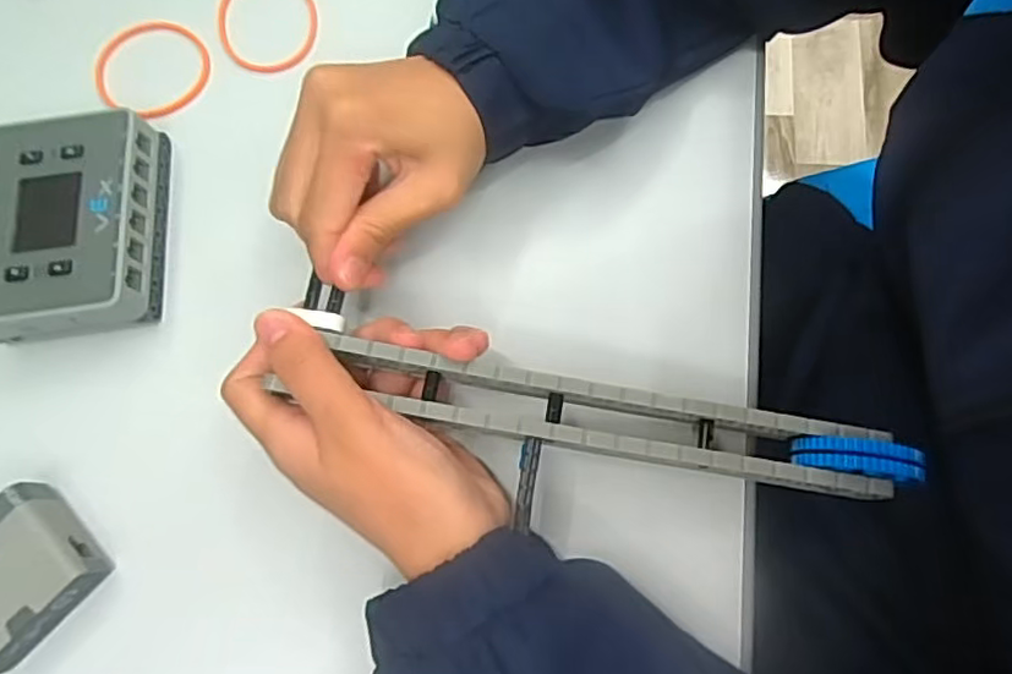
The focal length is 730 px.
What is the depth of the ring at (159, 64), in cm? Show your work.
Opposite edges: (93, 71), (211, 71)
Real size ≈ 6.3 cm
Size in pixels = 211 - 93 = 118 px
Depth = focal length * real size / size in pixels = 730 * 6.3 / 118 = 39.0 cm
